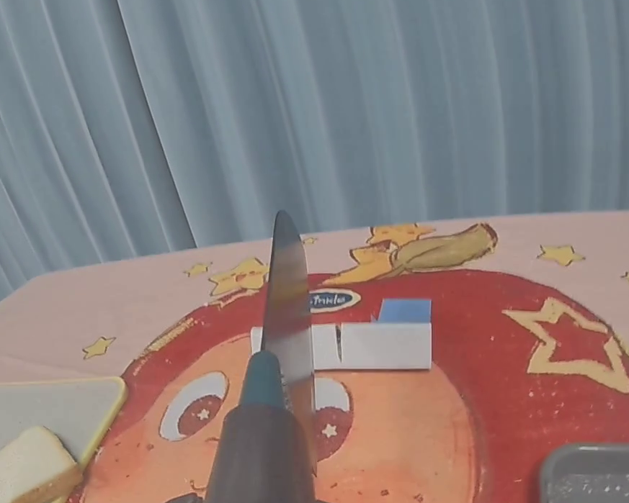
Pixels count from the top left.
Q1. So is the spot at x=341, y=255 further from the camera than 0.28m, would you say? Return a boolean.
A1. True

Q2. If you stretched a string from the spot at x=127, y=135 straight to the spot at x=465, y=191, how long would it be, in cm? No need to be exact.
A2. 89cm

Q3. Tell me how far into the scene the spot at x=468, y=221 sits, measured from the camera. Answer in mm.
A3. 403mm

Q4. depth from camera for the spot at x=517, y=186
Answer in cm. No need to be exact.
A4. 82cm

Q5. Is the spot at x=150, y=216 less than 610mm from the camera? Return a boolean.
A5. False

